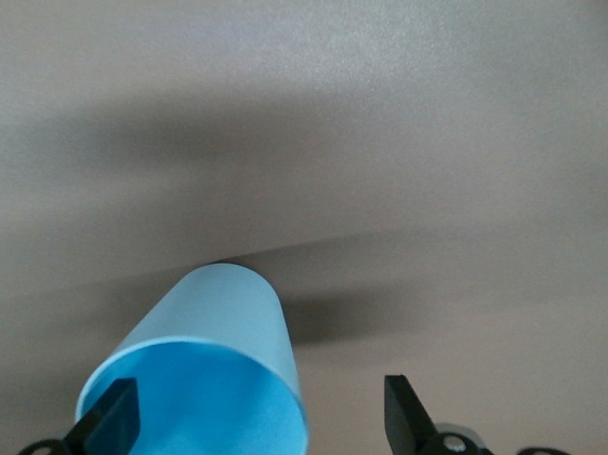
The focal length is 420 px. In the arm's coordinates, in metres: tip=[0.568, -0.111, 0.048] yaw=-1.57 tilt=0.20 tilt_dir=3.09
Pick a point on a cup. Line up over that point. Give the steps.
Cup: pixel (201, 402)
Where the gripper would land: (269, 315)
Error right in the image ≈ -0.029 m
Error up in the image ≈ -0.024 m
Image right, in the arm's axes = (cos(yaw), sin(yaw)) = (cos(-1.57), sin(-1.57)) = (0.001, -1.000)
Image up, in the arm's axes = (-sin(yaw), cos(yaw)) = (1.000, 0.001)
Move = error right · image right + error up · image up = -0.029 · (0.001, -1.000) + (-0.024) · (1.000, 0.001) = (-0.024, 0.029) m
New position = tip + move = (0.568, -0.111) + (-0.024, 0.029) = (0.544, -0.082) m
Length of the move = √((-0.024)² + 0.029²) = 0.038 m
Lined up already (within 0.02 m)? 0.038 ≥ 0.02, so no
